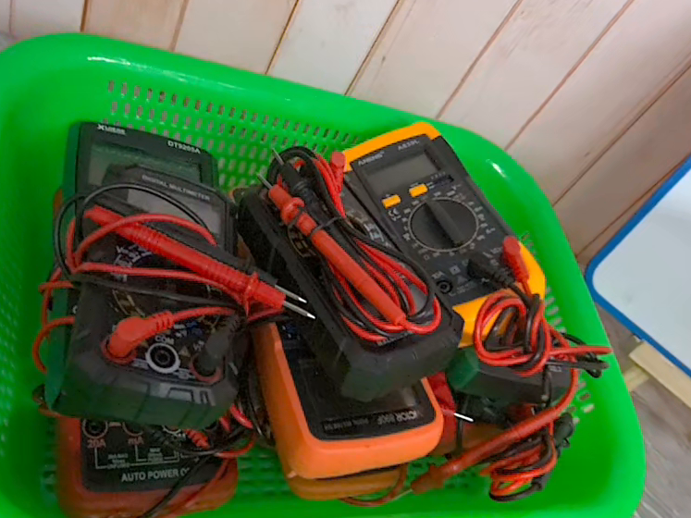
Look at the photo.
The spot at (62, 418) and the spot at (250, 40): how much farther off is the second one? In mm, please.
Roughly 174 millimeters

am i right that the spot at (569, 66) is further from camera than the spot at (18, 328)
Yes

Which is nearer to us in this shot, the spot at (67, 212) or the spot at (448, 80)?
The spot at (67, 212)

